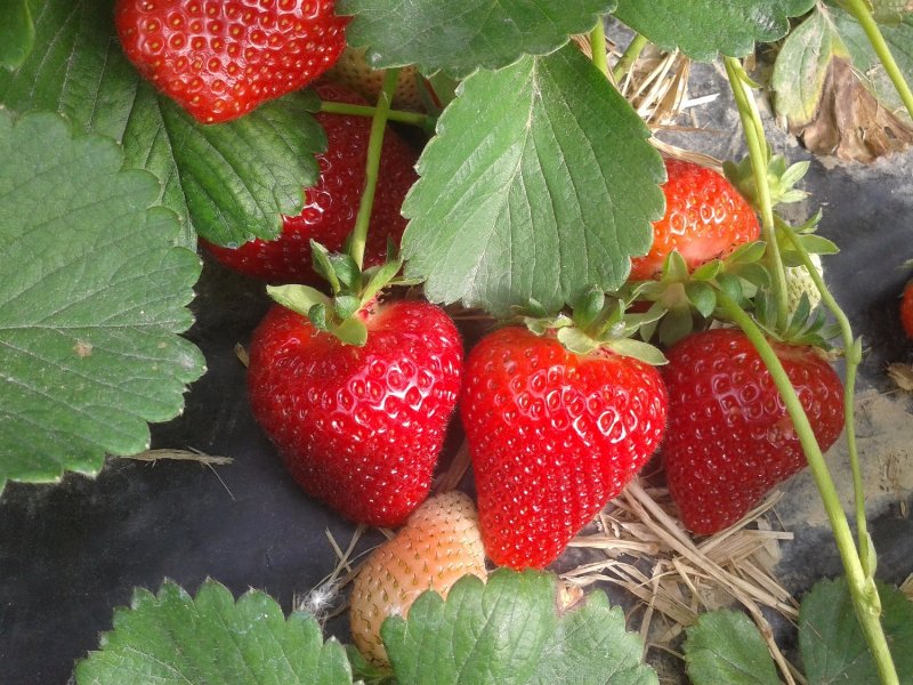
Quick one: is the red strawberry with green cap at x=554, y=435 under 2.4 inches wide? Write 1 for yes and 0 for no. 1
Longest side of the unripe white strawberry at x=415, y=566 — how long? ~1.4 inches
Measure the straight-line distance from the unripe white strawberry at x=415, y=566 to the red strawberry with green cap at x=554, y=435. ~1.5 inches
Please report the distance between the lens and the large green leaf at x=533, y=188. ~11.0 inches
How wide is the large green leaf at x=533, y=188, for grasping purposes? ~2.0 inches
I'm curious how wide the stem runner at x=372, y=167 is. ~0.1 inches
